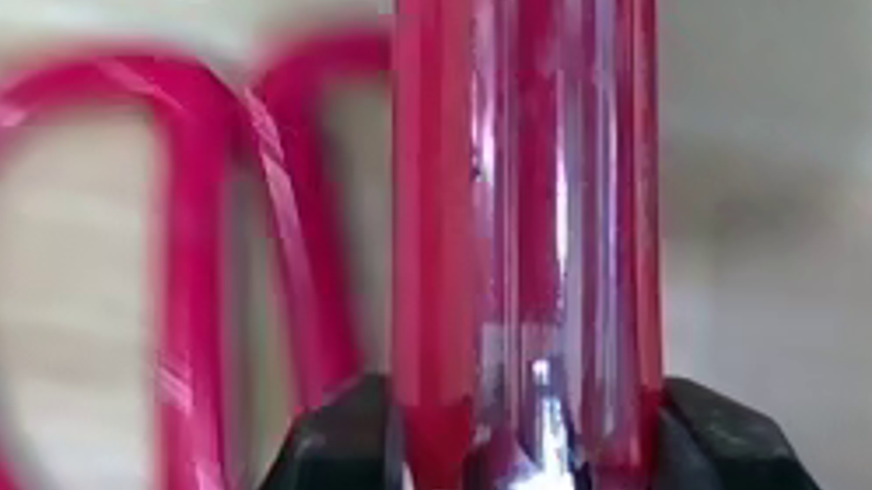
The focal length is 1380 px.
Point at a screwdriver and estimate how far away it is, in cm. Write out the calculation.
Position in the image: (523, 215)
Edges: (393, 311), (660, 311)
Size in the image = 660 − 393 = 267 px
True size ≈ 2.4 cm
Depth = focal length × true size / size in the image = 1380 × 2.4 / 267 = 12.4 cm
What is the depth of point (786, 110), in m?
0.205
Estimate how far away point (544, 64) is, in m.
0.121
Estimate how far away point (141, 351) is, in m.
0.182
